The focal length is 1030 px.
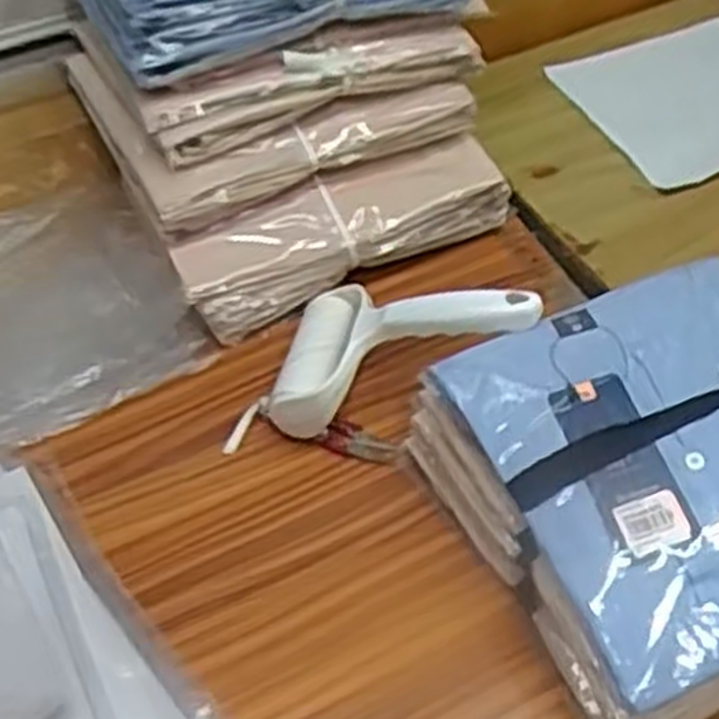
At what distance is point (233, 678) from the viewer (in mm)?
619

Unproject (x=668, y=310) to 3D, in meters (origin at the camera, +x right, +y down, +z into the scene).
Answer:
(0.195, -0.030, 0.639)

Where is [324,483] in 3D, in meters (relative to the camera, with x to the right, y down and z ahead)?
(-0.023, 0.087, 0.714)

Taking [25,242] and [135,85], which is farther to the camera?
[25,242]

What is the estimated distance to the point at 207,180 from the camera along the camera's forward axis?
0.752m

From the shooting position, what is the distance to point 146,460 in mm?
730

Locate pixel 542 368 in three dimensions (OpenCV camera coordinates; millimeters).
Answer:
(114, 7, 632)

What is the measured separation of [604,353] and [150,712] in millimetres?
347

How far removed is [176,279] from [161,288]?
0.014m

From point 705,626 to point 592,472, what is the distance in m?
0.103

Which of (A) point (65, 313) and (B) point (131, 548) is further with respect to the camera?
(A) point (65, 313)

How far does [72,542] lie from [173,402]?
0.130m

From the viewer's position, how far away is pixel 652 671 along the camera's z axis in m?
0.504

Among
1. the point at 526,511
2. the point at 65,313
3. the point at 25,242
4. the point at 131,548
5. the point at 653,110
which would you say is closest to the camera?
the point at 526,511

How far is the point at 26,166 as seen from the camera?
0.895m

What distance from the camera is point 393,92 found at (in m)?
0.797

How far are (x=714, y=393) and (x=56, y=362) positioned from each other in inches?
17.39

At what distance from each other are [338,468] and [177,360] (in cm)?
14.7

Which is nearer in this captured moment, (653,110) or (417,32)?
(417,32)

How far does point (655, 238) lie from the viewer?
0.836 meters

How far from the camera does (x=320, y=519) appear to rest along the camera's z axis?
0.696 m

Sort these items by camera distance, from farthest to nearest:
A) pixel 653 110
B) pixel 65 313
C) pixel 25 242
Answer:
pixel 653 110 > pixel 25 242 > pixel 65 313

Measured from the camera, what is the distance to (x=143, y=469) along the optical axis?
0.725m
